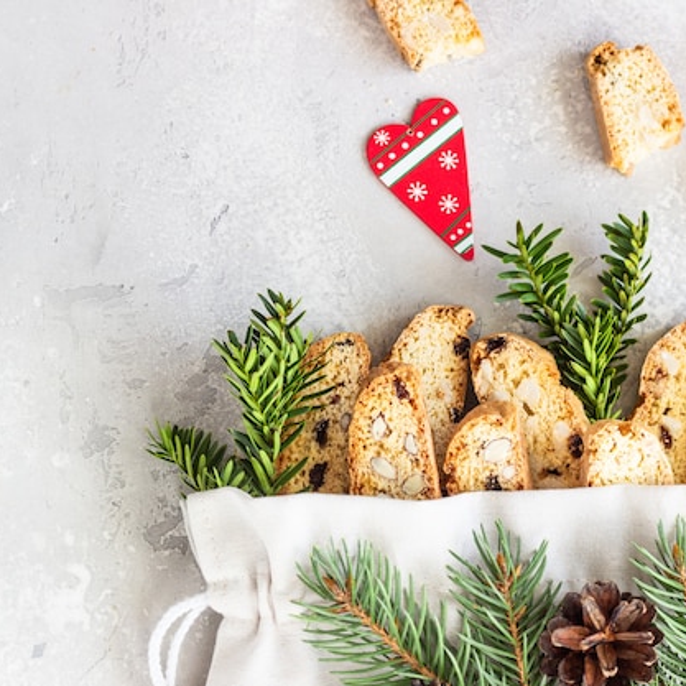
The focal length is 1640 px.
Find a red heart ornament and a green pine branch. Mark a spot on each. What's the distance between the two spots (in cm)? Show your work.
Red heart ornament: pixel (428, 170), depth ≈ 71.1 cm
Green pine branch: pixel (573, 321), depth ≈ 69.3 cm
Gap in the image plane ≈ 8.9 cm
Depth gap = 71.1 - 69.3 = 1.8 cm
Total distance = sqrt(gap in the image plane^2 + depth gap^2) = sqrt(8.9^2 + 1.8^2) = 9.1 cm
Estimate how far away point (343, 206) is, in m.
0.71
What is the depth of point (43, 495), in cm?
70.2
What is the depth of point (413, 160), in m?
0.71
